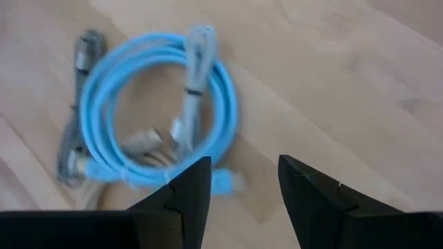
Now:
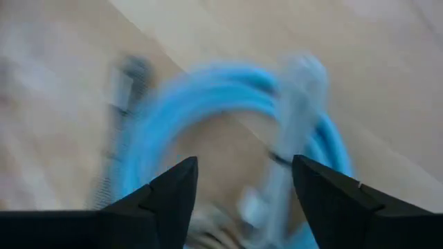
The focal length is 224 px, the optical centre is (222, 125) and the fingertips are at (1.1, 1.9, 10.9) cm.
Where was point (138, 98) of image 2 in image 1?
[96, 61]
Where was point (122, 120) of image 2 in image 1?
[84, 78]
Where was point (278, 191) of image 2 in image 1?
[189, 115]
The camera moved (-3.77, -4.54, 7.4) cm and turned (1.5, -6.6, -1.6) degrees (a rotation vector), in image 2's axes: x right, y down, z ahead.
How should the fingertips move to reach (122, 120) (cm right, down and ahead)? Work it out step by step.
Same point in image 1: (84, 78)
Lens distortion: small
With the camera's turn undone = (84, 78) rotated by (-1.5, 6.6, 1.6) degrees = (119, 83)
Parallax in y = 83 - 120 = -37 px
Pixels from centre = 83 - 125 = -42 px
Depth = (focal length * move down - pixels from centre * move ahead) / parallax = (224 * (-4.54) - (-42) * 7.4) / (-37) = (-1016.96 - (-310.8)) / (-37) = -706.16 / (-37) = 19.1 cm
Right of the camera = (x - centre x) * depth / focal length = (122 - 222) * 19.1 / 224 = -8.5 cm
Down from the camera = (y - centre y) * depth / focal length = (120 - 125) * 19.1 / 224 = -0.4 cm
From the fingertips = (right, down, depth) - fingertips = (-8.5, -0.4, 19.1) - (1.1, 1.9, 10.9) = (-9.6, -2.3, 8.2) cm
Between the fingers? no
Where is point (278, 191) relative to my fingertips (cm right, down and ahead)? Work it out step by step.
Same point in image 1: (189, 115)
Lens distortion: small
With the camera's turn undone = (189, 115) rotated by (-1.5, 6.6, 1.6) degrees = (215, 120)
Parallax in y = 120 - 191 = -71 px
Pixels from centre = 120 - 125 = -5 px
Depth = (focal length * move down - pixels from centre * move ahead) / parallax = (224 * (-4.54) - (-5) * 7.4) / (-71) = (-1016.96 - (-37)) / (-71) = -979.96 / (-71) = 13.8 cm
Right of the camera = (x - centre x) * depth / focal length = (278 - 222) * 13.8 / 224 = 3.5 cm
Down from the camera = (y - centre y) * depth / focal length = (191 - 125) * 13.8 / 224 = 4.1 cm
From the fingertips = (right, down, depth) - fingertips = (3.5, 4.1, 13.8) - (1.1, 1.9, 10.9) = (2.4, 2.2, 2.9) cm
Between the fingers? no
